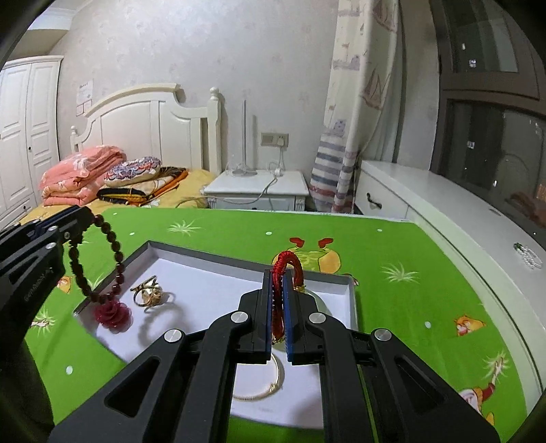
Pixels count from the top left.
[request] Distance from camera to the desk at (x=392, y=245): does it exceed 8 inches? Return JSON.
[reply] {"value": true}
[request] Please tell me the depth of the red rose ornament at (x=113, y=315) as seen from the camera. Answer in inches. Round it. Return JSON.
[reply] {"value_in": 7}
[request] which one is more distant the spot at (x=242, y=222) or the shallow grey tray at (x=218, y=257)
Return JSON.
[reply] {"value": "spot at (x=242, y=222)"}
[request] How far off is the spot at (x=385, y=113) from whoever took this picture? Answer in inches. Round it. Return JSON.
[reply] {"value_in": 27}
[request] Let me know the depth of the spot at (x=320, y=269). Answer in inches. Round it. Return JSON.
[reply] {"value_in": 11}
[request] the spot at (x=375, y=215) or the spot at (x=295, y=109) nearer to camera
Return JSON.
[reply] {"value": "spot at (x=375, y=215)"}
